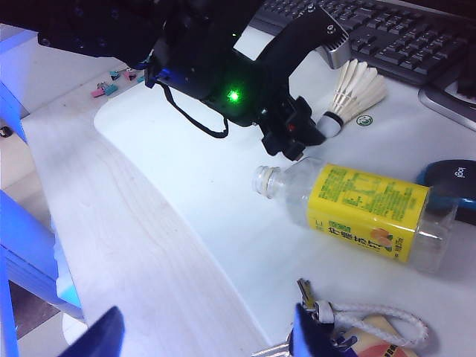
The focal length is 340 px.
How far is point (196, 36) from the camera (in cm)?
23.3
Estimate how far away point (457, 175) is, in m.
0.290
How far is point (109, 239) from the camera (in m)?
0.456
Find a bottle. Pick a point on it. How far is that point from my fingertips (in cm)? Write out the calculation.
Where the fingertips would meet: at (210, 309), depth: about 9.6 cm
Bottle: at (396, 219), depth: about 25.5 cm
Forward = object depth - fingertip depth = 25.5 - 9.6 = 15.9 cm
Right of the fingertips: about 12.5 cm
Down from the fingertips: about -0.6 cm
Distance = sqrt(forward^2 + right^2 + down^2) = sqrt(15.9^2 + 12.5^2 + (-0.6)^2) = 20.2 cm
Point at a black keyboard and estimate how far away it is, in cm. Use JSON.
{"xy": [412, 44], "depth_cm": 43.5}
